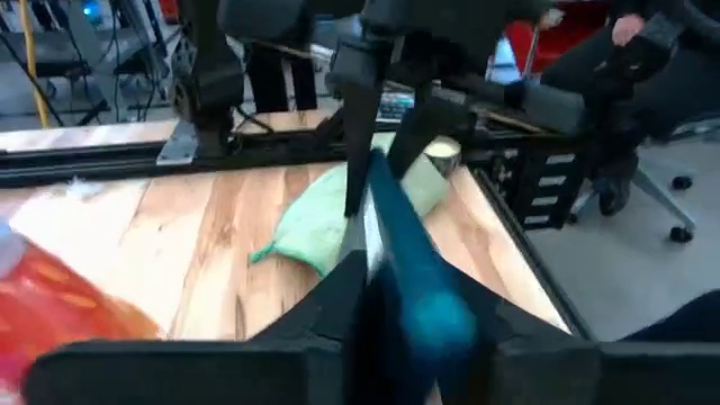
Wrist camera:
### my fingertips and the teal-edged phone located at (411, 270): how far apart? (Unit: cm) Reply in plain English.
Distance from the fingertips to the teal-edged phone located at (411, 270): 3.3 cm.

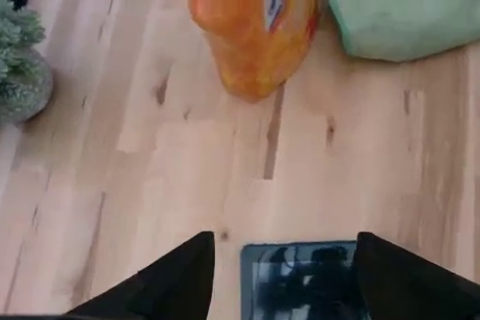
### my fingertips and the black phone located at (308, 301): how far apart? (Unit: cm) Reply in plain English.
Distance from the fingertips to the black phone located at (308, 301): 22.2 cm.

